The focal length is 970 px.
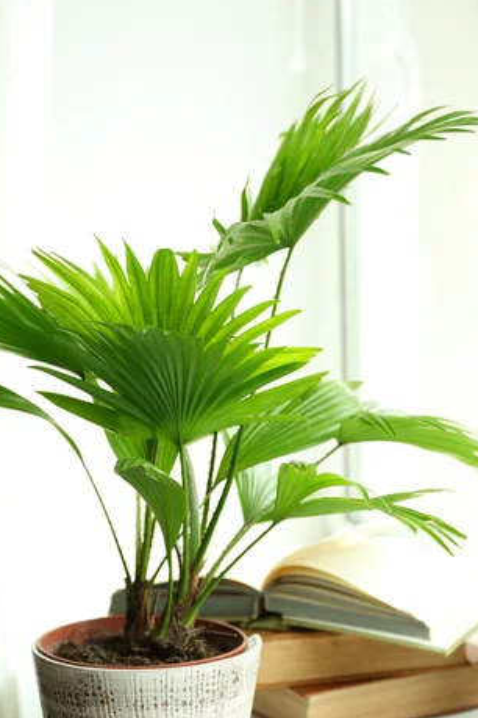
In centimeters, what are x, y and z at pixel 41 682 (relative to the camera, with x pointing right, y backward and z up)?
(-14, -70, -24)

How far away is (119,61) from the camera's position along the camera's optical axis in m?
1.49

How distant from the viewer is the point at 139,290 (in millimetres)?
649

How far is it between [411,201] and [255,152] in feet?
0.89

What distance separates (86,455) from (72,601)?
0.68 feet

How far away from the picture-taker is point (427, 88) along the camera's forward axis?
1392 millimetres

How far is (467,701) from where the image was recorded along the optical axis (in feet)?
3.20

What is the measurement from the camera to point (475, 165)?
127cm

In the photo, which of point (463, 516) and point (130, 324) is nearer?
point (130, 324)

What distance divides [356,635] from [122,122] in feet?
2.94

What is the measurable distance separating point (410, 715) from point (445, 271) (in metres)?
0.64

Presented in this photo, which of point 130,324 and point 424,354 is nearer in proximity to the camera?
point 130,324

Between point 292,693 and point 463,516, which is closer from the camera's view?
point 292,693

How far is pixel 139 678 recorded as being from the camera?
652mm

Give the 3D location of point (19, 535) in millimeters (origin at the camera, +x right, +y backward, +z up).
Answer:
(-255, -1127, -205)

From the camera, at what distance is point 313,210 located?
0.70 m

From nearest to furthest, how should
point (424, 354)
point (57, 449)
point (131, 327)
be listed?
1. point (131, 327)
2. point (57, 449)
3. point (424, 354)

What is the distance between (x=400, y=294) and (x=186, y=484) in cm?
92

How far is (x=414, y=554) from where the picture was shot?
1.02 m

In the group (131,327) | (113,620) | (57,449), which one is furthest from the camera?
(57,449)

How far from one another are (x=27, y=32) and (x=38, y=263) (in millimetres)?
276

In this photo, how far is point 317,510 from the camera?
0.75 metres

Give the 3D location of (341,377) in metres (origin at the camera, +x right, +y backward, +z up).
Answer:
(0.17, -1.64, -0.03)
